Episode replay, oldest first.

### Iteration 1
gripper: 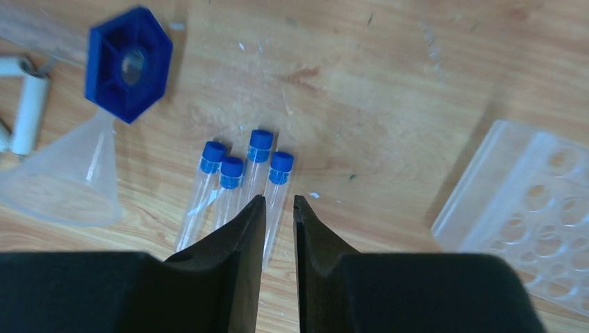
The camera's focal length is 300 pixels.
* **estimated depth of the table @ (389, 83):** 16.1 cm
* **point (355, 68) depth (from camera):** 16.1 cm

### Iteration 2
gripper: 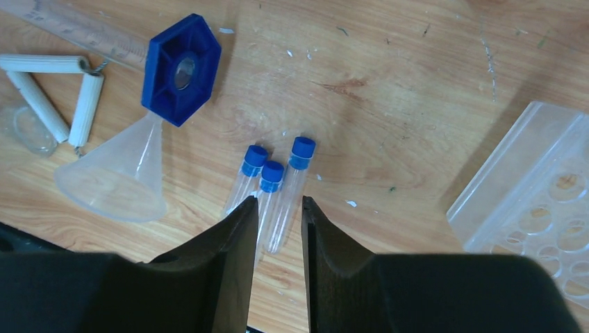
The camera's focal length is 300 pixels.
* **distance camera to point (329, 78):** 16.4 cm
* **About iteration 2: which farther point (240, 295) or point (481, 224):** point (481, 224)
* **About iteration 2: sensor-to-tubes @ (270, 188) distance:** 18.5 cm

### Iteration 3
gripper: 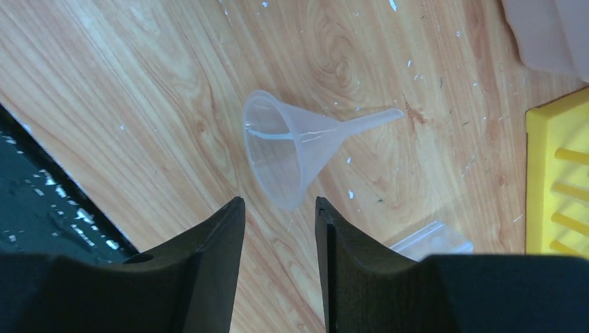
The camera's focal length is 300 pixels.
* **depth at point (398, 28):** 18.6 cm
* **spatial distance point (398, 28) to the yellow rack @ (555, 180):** 19.4 cm
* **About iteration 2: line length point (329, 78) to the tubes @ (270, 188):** 7.4 cm
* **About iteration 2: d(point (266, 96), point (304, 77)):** 2.5 cm
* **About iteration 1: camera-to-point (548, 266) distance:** 18.1 cm
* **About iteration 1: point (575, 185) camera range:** 16.6 cm
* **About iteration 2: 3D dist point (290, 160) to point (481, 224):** 11.7 cm
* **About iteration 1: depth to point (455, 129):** 16.4 cm
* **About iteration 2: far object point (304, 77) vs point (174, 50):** point (304, 77)
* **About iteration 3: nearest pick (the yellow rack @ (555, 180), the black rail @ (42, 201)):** the black rail
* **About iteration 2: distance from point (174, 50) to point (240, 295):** 11.1 cm
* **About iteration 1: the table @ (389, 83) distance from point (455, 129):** 4.5 cm
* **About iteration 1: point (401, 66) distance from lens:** 15.8 cm
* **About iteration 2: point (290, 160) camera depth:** 17.7 cm
